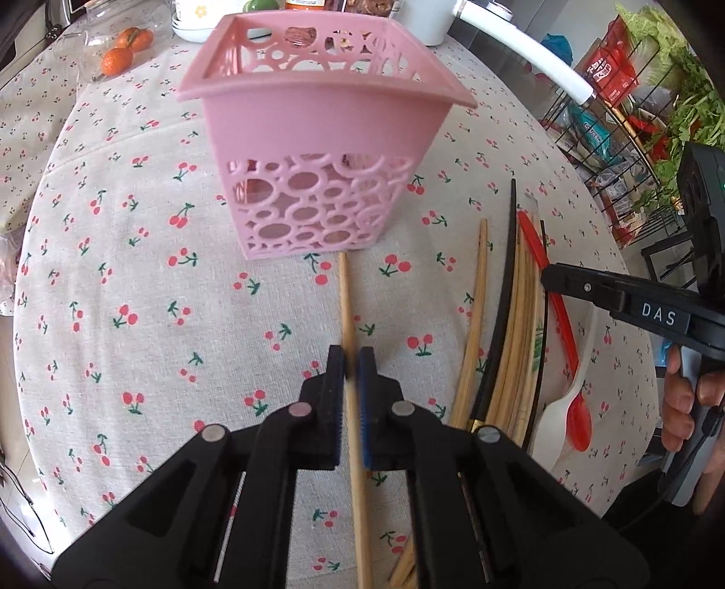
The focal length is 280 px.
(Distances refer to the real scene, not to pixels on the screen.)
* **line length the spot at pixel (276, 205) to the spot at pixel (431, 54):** 8.1cm.
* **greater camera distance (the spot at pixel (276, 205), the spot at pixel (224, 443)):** The spot at pixel (276, 205).
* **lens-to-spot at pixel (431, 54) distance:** 6.8cm.
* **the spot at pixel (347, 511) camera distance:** 10.1cm.
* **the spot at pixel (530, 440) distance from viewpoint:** 12.7cm.
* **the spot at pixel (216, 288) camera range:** 12.8cm.
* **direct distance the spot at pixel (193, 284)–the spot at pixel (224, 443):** 9.1cm.
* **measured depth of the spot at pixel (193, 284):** 12.6cm.
